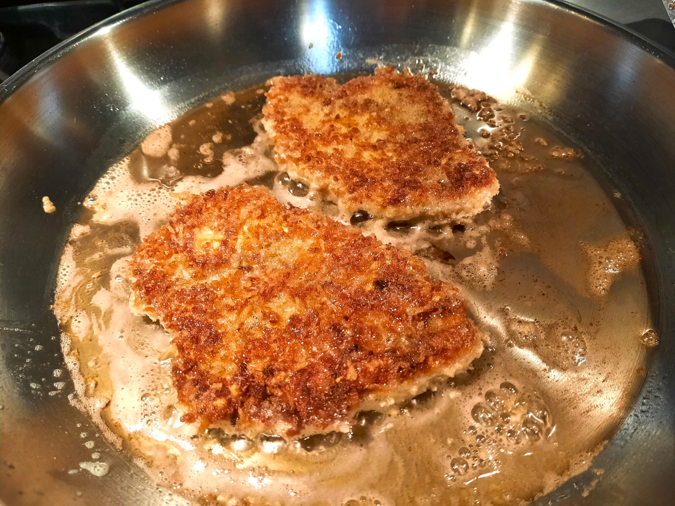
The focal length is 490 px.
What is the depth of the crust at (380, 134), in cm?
25.3
